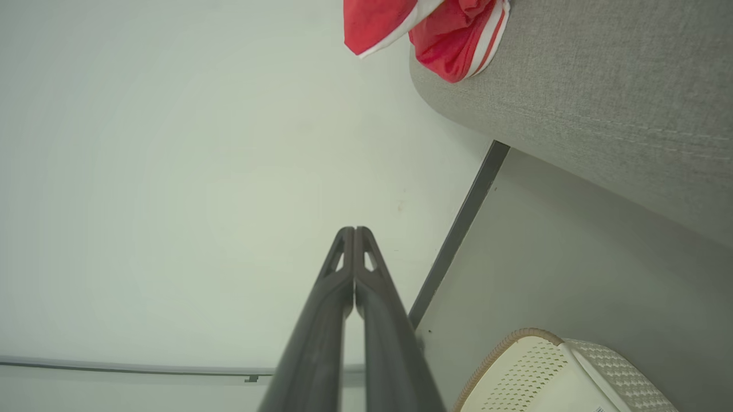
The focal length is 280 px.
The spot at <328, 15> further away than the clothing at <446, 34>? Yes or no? Yes.
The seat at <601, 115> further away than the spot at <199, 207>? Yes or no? No.
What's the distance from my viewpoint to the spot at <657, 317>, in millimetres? ~356 millimetres.
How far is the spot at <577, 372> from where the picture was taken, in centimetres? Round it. ~31 centimetres.
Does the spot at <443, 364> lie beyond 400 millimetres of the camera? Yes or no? Yes.
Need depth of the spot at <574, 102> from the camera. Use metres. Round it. ~0.17 metres.
